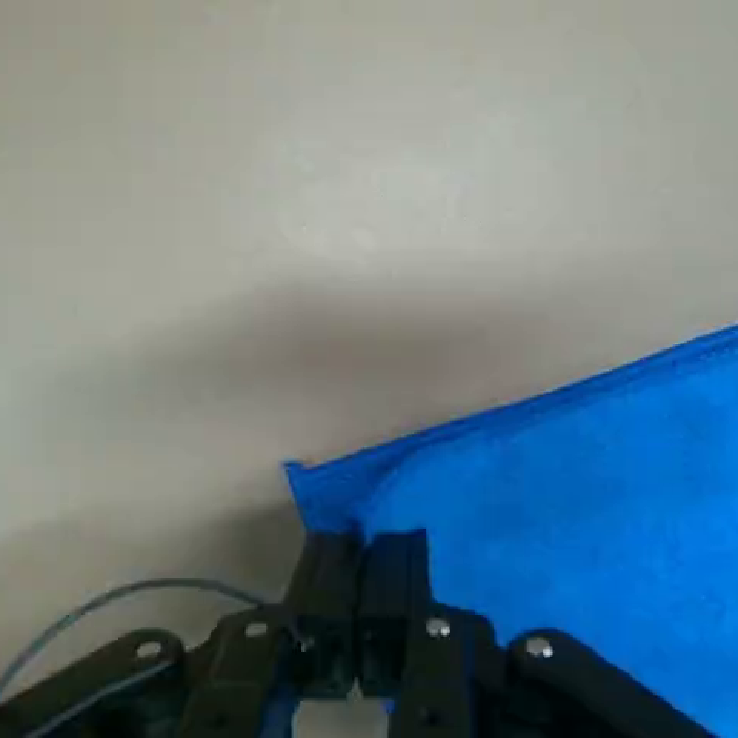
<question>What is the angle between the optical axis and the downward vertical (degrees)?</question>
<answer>8°</answer>
